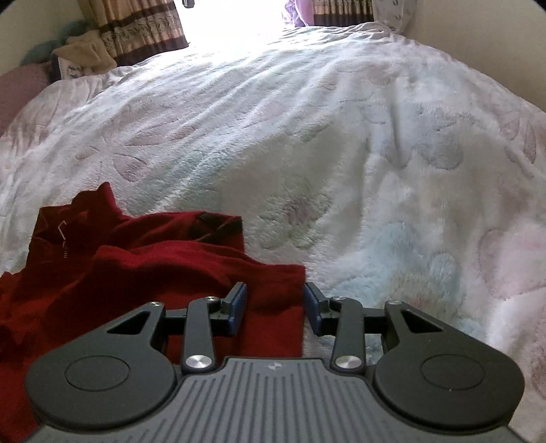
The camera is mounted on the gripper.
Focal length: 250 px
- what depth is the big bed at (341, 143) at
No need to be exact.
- 10 inches.
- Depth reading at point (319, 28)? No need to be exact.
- 40 inches.
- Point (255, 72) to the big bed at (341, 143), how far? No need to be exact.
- 16 inches.
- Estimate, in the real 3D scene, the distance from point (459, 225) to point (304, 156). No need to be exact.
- 6 inches.
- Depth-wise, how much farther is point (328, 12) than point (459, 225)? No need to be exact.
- 45 inches.
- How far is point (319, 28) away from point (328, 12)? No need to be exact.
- 23 inches.
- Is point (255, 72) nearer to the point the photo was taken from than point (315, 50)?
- Yes.
